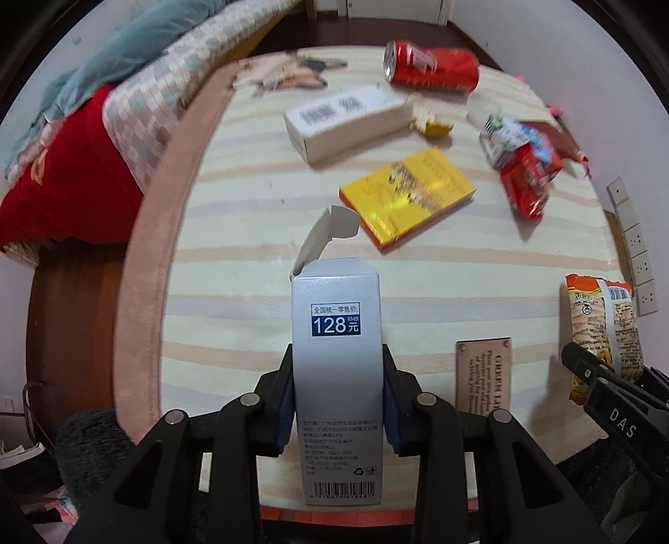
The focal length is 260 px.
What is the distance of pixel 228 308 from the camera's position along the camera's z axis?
0.175 metres

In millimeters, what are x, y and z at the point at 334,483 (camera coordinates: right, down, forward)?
(-1, 79, 81)

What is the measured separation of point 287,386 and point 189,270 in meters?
0.150

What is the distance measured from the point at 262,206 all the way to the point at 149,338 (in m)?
0.148

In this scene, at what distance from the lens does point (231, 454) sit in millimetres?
51

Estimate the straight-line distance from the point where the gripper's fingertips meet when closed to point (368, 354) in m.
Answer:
0.042

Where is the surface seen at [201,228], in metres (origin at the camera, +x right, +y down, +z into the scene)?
(-0.115, -0.048, 0.194)

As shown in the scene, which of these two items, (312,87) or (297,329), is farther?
(312,87)

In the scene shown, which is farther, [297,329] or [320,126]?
[320,126]

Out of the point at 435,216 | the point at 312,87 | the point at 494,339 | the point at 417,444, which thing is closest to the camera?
the point at 417,444

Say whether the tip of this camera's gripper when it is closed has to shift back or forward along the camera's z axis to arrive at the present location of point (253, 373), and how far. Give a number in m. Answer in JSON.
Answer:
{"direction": "forward", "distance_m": 0.032}

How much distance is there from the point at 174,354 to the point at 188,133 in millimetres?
254

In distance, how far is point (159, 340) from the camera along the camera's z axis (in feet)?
0.562

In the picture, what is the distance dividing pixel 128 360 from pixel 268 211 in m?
0.184

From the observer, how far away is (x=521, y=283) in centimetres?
16.8

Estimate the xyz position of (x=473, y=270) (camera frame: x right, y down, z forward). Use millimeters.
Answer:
(103, -11, 173)

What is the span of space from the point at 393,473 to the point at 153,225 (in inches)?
11.61

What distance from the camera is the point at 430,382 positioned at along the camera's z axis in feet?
0.510

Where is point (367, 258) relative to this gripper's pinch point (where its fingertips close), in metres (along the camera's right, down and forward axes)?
(0.022, -0.053, 0.049)

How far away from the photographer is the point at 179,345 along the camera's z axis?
0.556ft

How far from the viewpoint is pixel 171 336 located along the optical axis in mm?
172

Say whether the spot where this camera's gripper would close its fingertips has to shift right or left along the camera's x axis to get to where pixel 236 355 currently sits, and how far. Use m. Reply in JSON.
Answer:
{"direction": "left", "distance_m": 0.069}

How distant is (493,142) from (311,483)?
0.280 m

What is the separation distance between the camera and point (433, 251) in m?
0.178

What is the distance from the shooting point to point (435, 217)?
183 millimetres

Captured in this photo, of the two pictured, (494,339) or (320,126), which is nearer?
(494,339)

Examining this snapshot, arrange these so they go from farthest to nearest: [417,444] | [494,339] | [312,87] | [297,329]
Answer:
[312,87] → [494,339] → [297,329] → [417,444]
